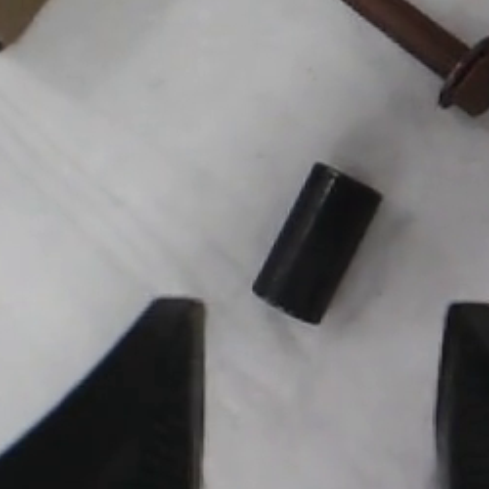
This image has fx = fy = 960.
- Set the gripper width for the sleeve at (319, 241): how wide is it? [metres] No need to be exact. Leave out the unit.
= 0.02
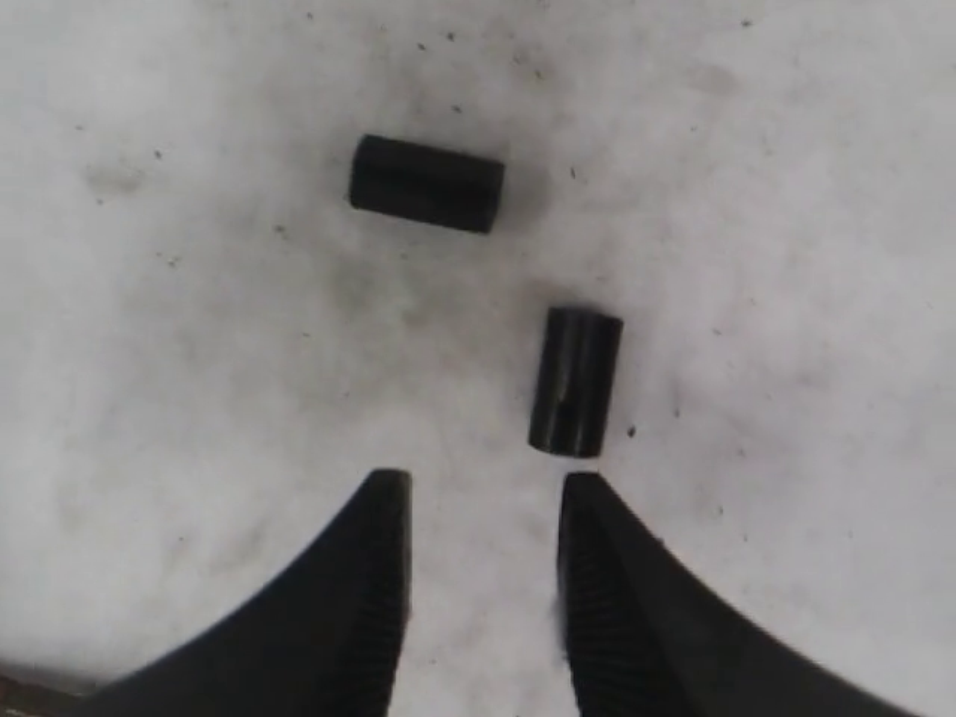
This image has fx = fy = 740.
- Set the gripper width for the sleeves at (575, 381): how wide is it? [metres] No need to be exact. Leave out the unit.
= 0.02
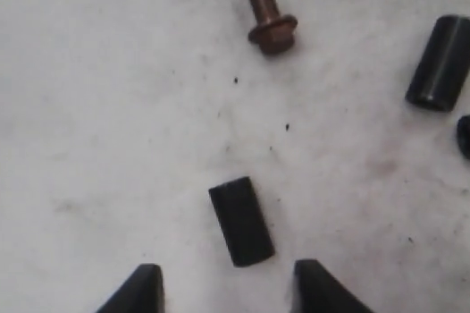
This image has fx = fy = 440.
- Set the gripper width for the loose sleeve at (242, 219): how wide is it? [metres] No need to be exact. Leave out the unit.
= 0.02
